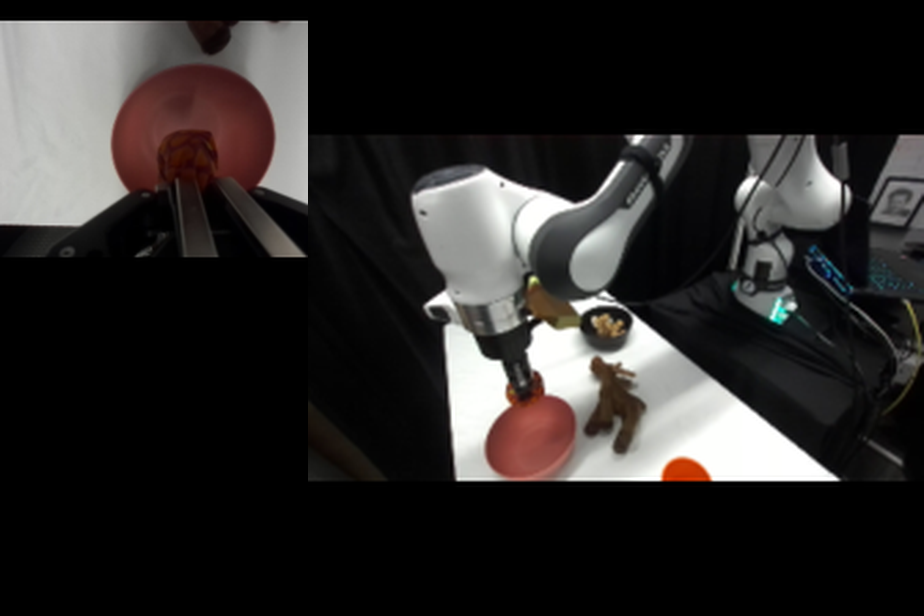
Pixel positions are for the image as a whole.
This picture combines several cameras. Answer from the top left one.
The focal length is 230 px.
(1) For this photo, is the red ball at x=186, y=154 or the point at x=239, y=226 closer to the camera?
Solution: point at x=239, y=226
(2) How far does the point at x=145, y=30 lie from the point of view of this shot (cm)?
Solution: 25.7
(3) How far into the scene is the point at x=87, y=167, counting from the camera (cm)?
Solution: 31.8
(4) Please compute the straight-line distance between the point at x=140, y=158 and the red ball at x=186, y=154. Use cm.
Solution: 16.8
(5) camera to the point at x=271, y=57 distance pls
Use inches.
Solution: 10.6
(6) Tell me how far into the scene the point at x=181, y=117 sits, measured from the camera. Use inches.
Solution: 11.3
